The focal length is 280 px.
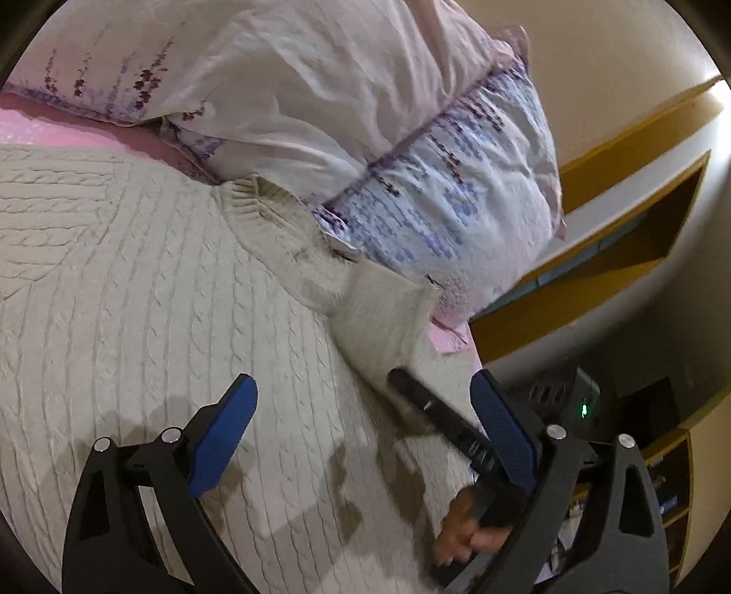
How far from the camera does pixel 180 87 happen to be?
0.401ft

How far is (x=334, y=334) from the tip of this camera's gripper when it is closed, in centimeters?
12.6

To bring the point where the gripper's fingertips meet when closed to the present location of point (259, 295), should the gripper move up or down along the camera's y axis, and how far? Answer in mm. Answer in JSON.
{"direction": "up", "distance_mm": 36}

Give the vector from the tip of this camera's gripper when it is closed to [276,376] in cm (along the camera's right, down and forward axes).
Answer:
(-5.8, 1.8, 4.9)

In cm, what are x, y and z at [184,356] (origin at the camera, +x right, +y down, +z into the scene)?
(-9.9, 3.2, 13.1)

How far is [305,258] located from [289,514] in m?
0.223

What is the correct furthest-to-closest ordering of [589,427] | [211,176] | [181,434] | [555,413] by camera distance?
[211,176] → [555,413] → [589,427] → [181,434]

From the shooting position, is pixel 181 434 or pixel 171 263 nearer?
pixel 181 434

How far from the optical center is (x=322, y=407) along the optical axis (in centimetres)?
19.8

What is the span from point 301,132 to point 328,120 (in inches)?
0.95

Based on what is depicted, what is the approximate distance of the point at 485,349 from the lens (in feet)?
5.426

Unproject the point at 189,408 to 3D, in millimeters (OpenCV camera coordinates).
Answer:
(-91, 58, 119)

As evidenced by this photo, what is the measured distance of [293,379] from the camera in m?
0.190

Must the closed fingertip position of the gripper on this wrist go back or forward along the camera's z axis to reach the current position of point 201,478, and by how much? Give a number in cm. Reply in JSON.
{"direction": "back", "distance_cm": 7.1}

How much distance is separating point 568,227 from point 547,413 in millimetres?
656

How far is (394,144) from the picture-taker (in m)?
0.271

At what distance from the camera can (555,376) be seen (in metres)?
0.199

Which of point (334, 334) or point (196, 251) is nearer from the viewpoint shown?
point (196, 251)

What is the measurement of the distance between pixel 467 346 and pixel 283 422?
1.830ft

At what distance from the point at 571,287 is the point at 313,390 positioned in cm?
177.0

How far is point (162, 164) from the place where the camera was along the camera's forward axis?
159mm

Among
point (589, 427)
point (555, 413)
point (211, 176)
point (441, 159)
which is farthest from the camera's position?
point (441, 159)

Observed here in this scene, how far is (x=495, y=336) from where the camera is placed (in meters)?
1.637

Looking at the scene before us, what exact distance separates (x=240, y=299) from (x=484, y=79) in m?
0.382

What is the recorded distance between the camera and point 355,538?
0.488ft

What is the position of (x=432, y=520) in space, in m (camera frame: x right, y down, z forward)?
(0.073, 0.235, 0.222)
